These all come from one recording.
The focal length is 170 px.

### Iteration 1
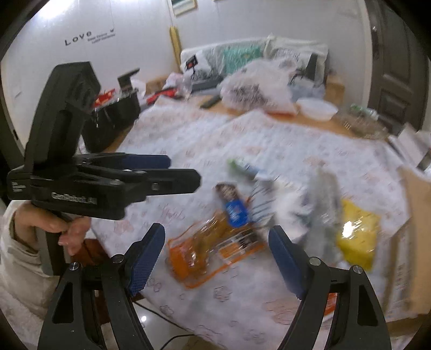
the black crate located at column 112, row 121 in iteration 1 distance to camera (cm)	50.0
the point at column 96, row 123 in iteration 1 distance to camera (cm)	43.5

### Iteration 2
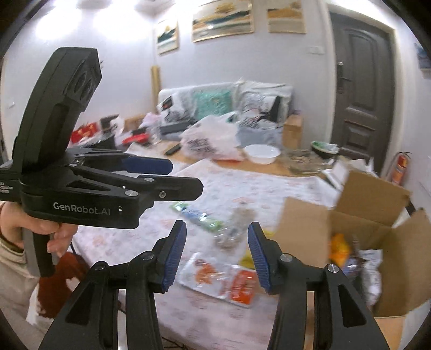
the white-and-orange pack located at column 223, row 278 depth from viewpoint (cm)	24.3
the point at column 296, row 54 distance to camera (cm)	117.1

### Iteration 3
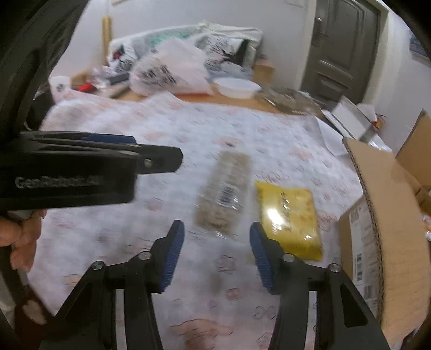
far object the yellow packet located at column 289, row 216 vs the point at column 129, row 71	point at column 129, row 71
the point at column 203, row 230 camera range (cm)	16.6
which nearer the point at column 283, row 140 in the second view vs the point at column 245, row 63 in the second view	point at column 283, row 140 in the second view
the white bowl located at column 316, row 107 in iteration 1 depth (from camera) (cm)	41.7
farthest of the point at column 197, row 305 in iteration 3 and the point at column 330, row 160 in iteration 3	point at column 330, row 160 in iteration 3
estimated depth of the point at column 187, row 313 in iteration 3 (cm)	10.9
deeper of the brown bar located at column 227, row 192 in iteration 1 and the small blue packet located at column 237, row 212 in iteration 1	brown bar
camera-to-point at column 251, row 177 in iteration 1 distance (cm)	28.0
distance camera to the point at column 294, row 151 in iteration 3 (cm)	27.0
